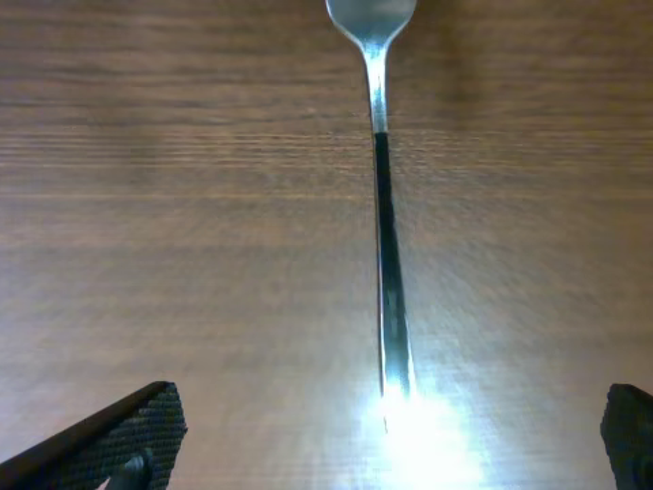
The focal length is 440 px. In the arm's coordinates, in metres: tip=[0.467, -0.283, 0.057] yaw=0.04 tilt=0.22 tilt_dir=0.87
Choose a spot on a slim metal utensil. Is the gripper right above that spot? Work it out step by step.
Slim metal utensil: pixel (378, 22)
Where the gripper would land: (362, 295)
Error right in the picture ≈ 0.004 m
Error up in the picture ≈ 0.085 m
Picture right, in the arm's axes = (cos(yaw), sin(yaw)) = (cos(0.04), sin(0.04)) = (0.999, 0.040)
Picture up, in the arm's axes = (-sin(yaw), cos(yaw)) = (-0.040, 0.999)
Move = error right × picture right + error up × picture up = 0.004 × (0.999, 0.040) + 0.085 × (-0.040, 0.999) = (0.001, 0.085) m
Goal = tip + move = (0.467, -0.283) + (0.001, 0.085) = (0.468, -0.198) m
Distance to move = √(0.001² + 0.085²) = 0.085 m
Lined up (within 0.02 m)? 0.085 ≥ 0.02, so no
